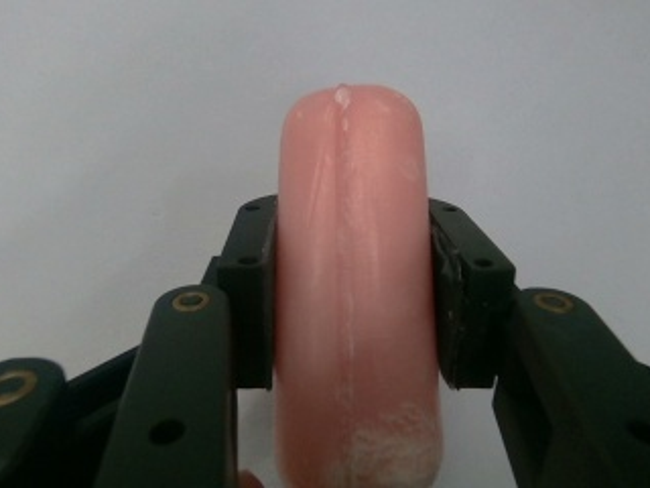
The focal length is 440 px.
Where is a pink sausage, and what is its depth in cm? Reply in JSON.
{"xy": [356, 385], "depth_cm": 6.6}
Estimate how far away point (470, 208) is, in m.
0.137
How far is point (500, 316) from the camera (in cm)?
7.5
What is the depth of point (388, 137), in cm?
7.6
